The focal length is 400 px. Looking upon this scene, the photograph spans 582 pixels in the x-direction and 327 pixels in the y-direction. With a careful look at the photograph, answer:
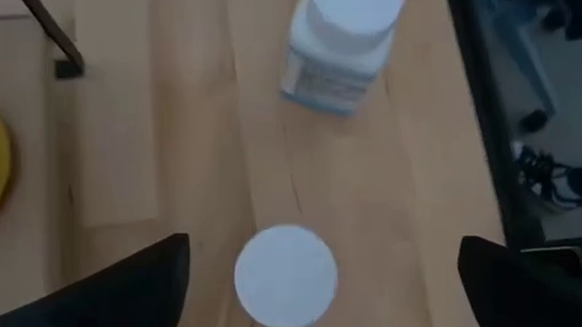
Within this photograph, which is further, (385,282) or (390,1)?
(385,282)

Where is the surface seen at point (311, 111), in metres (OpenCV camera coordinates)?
(0.013, -0.031, 0.244)

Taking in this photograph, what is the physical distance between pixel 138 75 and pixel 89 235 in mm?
96

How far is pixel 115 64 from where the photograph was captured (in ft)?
0.79

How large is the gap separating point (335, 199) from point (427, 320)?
0.280ft

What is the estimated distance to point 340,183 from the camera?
23.4 centimetres

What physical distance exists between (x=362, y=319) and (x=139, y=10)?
226mm

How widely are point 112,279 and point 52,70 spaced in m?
0.17

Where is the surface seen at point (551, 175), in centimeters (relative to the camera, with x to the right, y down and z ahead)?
(68.8, 3.1, 103.2)

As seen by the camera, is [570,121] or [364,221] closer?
[364,221]

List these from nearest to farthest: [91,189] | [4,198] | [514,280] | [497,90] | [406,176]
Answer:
[514,280]
[4,198]
[91,189]
[406,176]
[497,90]

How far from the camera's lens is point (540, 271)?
0.08 m

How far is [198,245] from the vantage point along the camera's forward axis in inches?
8.48

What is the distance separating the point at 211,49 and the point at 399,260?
0.17 m

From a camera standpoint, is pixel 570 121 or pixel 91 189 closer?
pixel 91 189

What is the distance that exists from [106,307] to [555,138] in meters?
1.35

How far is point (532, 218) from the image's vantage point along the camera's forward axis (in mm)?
237

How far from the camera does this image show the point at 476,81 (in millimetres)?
263

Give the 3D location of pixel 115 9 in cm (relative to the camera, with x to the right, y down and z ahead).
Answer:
(-10.7, -9.4, 24.9)

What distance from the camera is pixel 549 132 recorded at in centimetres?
115.1

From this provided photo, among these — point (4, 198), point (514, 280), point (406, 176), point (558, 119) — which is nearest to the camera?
point (514, 280)

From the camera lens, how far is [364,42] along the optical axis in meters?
0.17

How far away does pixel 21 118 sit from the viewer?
0.593ft
